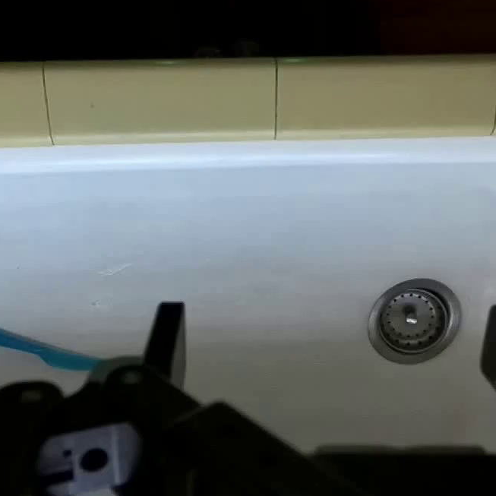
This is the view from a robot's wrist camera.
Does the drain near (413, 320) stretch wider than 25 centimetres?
no
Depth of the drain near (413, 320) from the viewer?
The depth is 66.4 centimetres.
